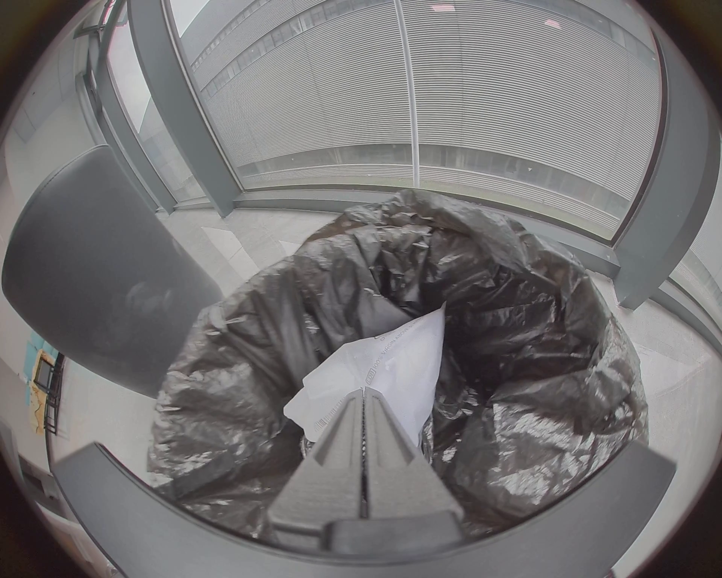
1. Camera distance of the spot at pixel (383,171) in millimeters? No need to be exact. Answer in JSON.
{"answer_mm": 477}
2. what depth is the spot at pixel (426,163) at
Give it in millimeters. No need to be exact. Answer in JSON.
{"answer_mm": 407}
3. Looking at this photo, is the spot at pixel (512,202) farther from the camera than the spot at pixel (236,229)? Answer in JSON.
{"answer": false}
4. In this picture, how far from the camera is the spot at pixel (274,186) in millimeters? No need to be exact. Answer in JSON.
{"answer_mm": 675}
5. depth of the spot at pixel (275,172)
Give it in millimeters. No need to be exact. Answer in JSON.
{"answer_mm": 626}
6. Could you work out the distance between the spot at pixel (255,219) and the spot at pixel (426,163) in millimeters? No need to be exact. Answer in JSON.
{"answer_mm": 603}
